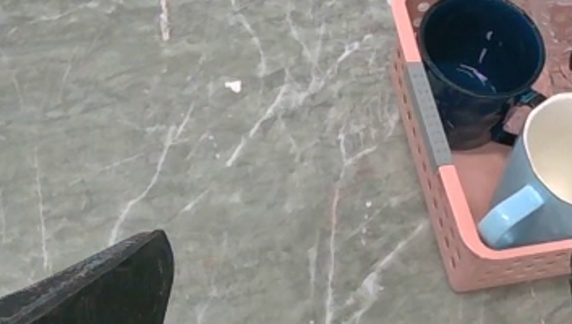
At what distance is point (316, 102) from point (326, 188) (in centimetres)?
7.3

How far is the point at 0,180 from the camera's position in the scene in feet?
1.60

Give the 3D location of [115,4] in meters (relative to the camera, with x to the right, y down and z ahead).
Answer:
(-0.129, -0.122, 0.569)

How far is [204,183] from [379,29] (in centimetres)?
20.0

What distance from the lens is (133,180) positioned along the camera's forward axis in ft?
1.62

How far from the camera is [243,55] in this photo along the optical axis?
0.55 m

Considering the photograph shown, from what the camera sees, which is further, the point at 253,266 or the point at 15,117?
the point at 15,117

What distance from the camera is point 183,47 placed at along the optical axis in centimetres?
55.4

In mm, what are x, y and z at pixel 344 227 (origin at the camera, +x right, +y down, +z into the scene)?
(42, 45, 485)

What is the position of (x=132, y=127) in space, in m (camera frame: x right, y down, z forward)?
(-0.105, -0.024, 0.515)

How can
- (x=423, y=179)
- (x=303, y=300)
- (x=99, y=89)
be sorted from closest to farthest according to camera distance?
1. (x=303, y=300)
2. (x=423, y=179)
3. (x=99, y=89)

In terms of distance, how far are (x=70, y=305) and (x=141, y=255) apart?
0.03 meters

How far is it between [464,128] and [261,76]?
16.1 cm

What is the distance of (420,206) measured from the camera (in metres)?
0.50

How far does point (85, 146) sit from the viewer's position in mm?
505

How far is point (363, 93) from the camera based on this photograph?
54.3 cm

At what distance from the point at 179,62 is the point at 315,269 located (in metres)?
0.19

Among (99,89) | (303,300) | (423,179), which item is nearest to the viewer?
(303,300)

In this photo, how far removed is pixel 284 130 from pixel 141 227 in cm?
12.2

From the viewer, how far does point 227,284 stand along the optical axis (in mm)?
460

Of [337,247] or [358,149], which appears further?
[358,149]

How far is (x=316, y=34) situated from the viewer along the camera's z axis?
570mm

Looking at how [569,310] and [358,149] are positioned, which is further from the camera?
[358,149]
